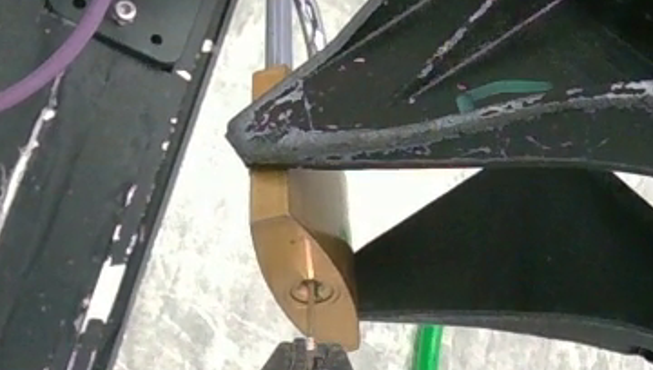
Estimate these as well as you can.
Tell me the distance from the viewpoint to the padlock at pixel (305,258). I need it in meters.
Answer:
0.166 meters
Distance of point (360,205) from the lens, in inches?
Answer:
18.4 inches
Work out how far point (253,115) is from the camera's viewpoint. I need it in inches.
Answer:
6.6 inches
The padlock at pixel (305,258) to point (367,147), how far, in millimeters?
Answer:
30 millimeters
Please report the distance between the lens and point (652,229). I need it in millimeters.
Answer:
182 millimeters
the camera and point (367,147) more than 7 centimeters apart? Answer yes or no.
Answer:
yes
